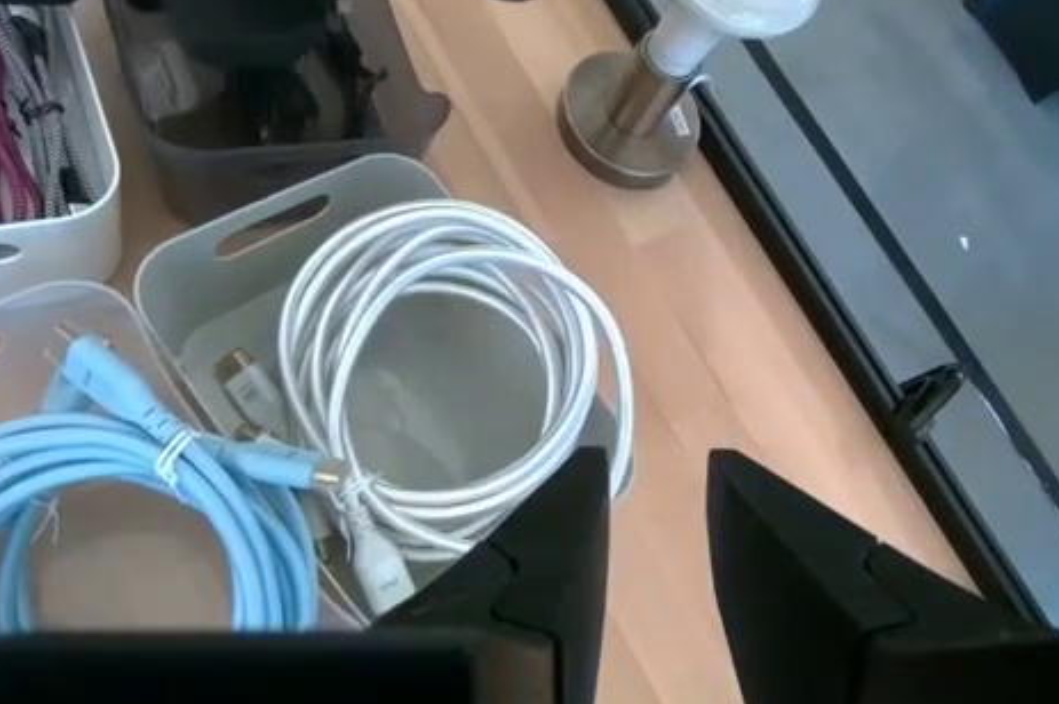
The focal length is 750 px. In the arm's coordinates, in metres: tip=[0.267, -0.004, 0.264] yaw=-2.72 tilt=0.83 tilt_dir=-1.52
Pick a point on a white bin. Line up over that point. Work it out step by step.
White bin: pixel (65, 245)
Spot straight below the gripper: (391, 610)
Gap right in the picture: about -0.150 m
Gap up in the picture: about 0.128 m
Picture right, in the arm's axes = (cos(yaw), sin(yaw)) = (cos(-2.72), sin(-2.72)) = (-0.912, -0.409)
Picture up, in the arm's axes = (-sin(yaw), cos(yaw)) = (0.409, -0.912)
Move = gap right * picture right + gap up * picture up = -0.150 * (-0.912, -0.409) + 0.128 * (0.409, -0.912) = (0.189, -0.055) m
New position = tip + move = (0.267, -0.004) + (0.189, -0.055) = (0.456, -0.059) m
Length of the move = sqrt(0.189^2 + (-0.055)^2) = 0.197 m
Lined up to begin with (within 0.02 m)? 0.197 >= 0.02, so no
